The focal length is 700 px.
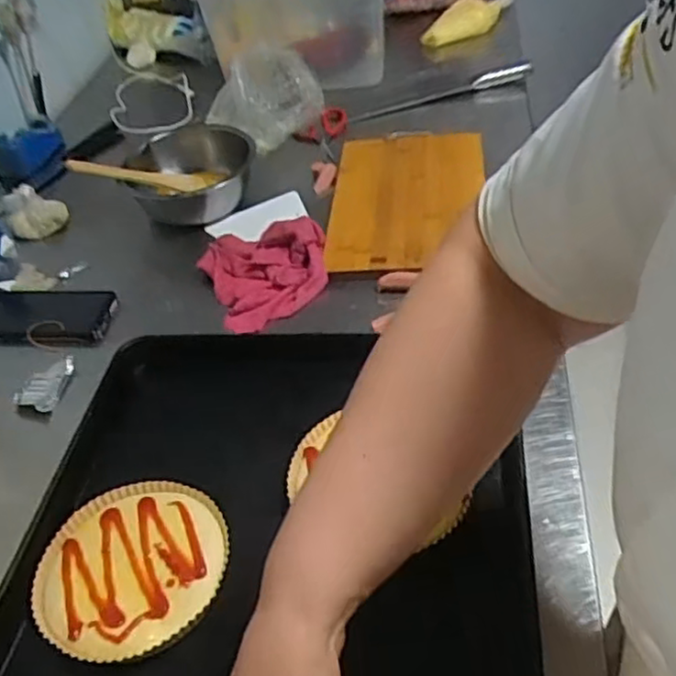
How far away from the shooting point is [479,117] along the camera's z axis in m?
1.111

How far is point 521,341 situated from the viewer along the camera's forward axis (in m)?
0.364

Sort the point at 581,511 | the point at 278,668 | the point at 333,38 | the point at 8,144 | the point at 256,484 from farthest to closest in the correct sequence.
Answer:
the point at 333,38, the point at 8,144, the point at 256,484, the point at 581,511, the point at 278,668

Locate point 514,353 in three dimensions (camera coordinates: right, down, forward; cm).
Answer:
(9.2, 0.8, 36.4)

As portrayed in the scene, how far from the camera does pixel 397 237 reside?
0.825 meters

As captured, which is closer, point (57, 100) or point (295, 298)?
point (295, 298)

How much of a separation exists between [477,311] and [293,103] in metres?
0.751

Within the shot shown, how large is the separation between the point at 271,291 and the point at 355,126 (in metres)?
0.423

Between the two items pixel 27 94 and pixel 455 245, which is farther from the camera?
pixel 27 94

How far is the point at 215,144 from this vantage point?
96.8 centimetres

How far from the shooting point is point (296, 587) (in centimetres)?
32.2

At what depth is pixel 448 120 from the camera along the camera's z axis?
1.105 metres

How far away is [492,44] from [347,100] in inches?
11.84

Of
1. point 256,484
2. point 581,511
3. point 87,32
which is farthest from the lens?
point 87,32

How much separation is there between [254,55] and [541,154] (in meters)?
0.733

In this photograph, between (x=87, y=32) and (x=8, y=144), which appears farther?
(x=87, y=32)

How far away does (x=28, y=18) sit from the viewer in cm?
113.0

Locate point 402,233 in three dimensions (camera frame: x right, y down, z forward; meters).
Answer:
(0.076, -0.124, 0.826)

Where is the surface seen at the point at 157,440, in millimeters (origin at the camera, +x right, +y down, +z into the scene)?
(-167, 95, 644)

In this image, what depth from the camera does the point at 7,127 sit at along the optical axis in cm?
109.1

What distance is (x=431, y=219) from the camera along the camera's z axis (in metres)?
0.839

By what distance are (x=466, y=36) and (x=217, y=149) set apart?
0.533 meters
